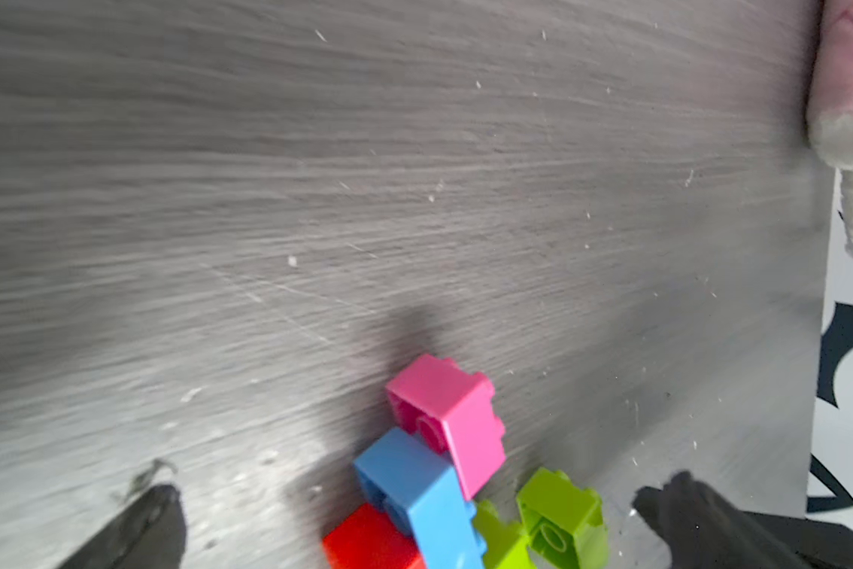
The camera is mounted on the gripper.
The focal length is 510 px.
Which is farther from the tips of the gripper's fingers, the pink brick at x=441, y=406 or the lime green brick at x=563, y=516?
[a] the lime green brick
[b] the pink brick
[a]
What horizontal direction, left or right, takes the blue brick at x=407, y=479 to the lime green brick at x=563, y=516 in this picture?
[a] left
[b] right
[b]
